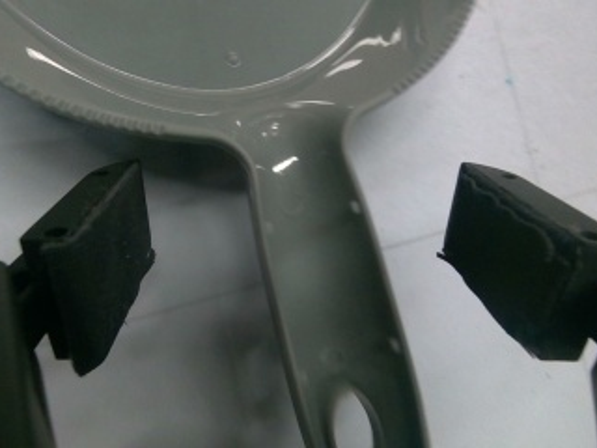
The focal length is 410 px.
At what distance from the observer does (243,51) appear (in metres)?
0.12

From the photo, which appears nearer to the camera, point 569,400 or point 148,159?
point 148,159

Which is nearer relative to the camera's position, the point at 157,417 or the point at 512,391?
the point at 157,417

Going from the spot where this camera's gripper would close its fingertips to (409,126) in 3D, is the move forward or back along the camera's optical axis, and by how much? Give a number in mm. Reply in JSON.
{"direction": "forward", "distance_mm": 41}

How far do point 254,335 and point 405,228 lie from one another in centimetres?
6.4

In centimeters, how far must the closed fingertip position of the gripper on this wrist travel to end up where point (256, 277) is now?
2.9

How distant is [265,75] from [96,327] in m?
0.08

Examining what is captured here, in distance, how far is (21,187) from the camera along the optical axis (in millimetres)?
105

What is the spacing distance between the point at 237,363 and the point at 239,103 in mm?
76

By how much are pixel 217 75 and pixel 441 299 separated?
0.345 feet

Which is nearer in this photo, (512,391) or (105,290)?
(105,290)

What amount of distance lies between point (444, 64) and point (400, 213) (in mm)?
62

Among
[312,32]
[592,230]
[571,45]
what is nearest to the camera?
[592,230]

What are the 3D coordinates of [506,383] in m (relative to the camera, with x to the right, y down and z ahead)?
(0.075, 0.058, 0.150)

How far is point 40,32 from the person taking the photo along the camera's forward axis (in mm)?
95

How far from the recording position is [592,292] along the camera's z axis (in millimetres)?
76

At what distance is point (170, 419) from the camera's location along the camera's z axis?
4.41 inches

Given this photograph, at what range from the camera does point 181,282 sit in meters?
0.12

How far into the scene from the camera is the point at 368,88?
12.5cm

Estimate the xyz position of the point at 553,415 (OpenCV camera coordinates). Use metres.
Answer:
(0.094, 0.071, 0.155)

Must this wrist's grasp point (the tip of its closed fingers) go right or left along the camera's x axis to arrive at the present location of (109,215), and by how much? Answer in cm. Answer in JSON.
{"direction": "left", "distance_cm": 3.6}

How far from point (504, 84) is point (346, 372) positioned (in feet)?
0.45

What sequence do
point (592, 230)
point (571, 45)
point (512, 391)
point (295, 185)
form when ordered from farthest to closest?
point (571, 45) > point (512, 391) > point (295, 185) > point (592, 230)

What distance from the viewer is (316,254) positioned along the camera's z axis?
94mm

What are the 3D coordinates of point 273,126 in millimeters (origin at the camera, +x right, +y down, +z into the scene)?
(-7, -26, 108)

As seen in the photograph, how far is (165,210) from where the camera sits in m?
0.12

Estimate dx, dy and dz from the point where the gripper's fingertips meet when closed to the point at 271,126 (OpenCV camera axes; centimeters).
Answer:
(-0.6, -2.2, 0.0)
